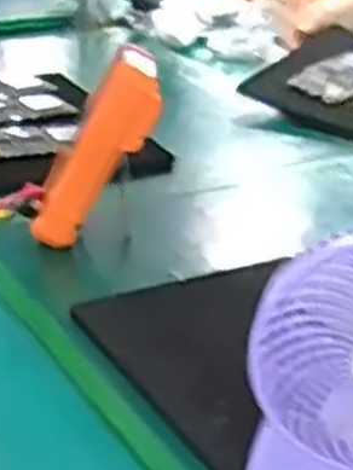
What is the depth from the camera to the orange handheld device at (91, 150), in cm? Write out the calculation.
Edges: (154, 59), (42, 245)
True size parallel to the image plane ≈ 18.6 cm
Size in pixels = √((154 - 42)² + (245 - 59)²) = 217 px
Focal length ≈ 970 px
Depth = focal length × true size / size in pixels = 970 × 18.6 / 217 = 83.1 cm
